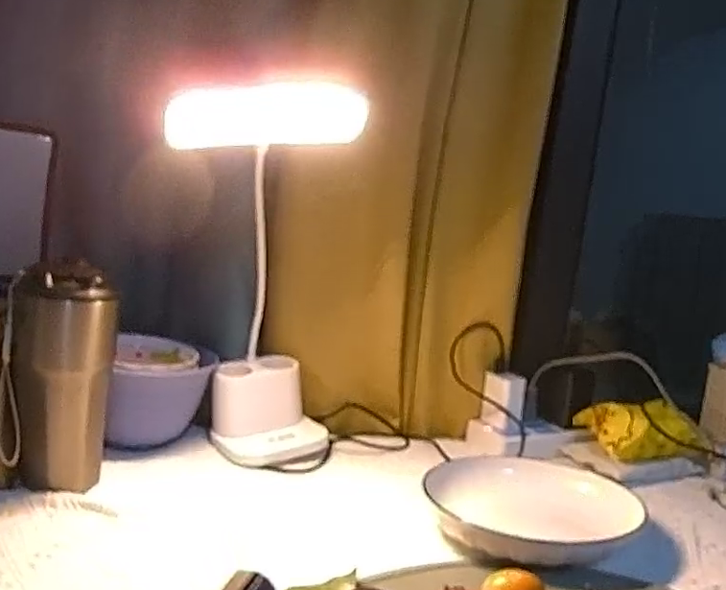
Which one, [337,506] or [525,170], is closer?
[337,506]

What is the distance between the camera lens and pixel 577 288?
2.334 ft

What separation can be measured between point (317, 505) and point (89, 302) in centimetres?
23.3

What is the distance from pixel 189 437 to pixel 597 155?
1.886ft

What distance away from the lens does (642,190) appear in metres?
0.721

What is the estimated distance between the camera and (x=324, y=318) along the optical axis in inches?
23.57

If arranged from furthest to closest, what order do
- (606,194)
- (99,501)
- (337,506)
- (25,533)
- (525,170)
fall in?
(606,194), (525,170), (337,506), (99,501), (25,533)

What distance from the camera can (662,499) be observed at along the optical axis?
48.1 centimetres

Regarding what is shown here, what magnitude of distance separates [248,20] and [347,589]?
1.747 ft

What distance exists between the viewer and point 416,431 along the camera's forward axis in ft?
2.082

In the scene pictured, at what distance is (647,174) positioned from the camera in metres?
0.720

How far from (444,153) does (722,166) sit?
0.491m

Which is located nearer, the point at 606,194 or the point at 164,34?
the point at 164,34

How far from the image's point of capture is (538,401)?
641 millimetres

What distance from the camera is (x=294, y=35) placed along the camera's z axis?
0.570 m

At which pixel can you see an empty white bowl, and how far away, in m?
(535, 510), 0.438 m

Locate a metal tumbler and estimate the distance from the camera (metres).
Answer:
(62, 376), 0.382 metres

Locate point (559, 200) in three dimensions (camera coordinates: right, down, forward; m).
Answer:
(0.231, -0.121, 0.680)

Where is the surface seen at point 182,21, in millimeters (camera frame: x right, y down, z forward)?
(-201, -288, 550)

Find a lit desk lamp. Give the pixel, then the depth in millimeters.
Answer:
(267, 117), 424 millimeters
